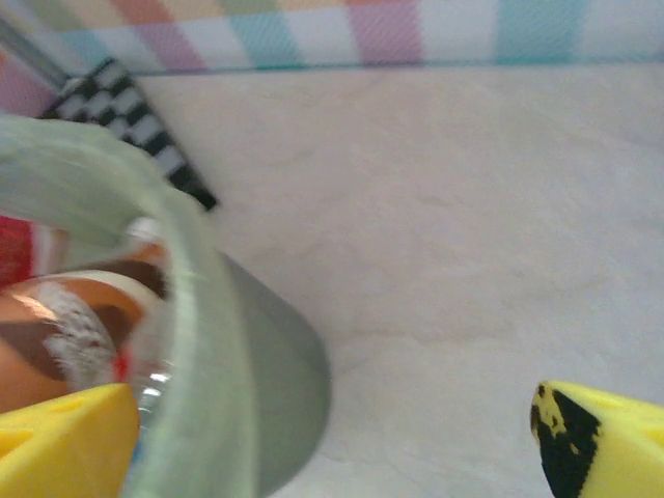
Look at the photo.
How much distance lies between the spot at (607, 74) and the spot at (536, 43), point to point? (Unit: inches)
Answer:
The distance from the spot at (607, 74) to the spot at (536, 43) is 3.3 in.
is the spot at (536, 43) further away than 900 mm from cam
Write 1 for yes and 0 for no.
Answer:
0
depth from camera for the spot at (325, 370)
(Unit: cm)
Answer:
The depth of the spot at (325, 370) is 41.5 cm.
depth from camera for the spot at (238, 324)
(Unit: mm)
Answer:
The camera is separated from the spot at (238, 324) by 184 mm.
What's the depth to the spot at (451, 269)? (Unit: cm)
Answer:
Looking through the camera, the spot at (451, 269) is about 42.1 cm away.
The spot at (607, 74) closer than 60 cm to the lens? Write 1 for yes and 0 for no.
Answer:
1
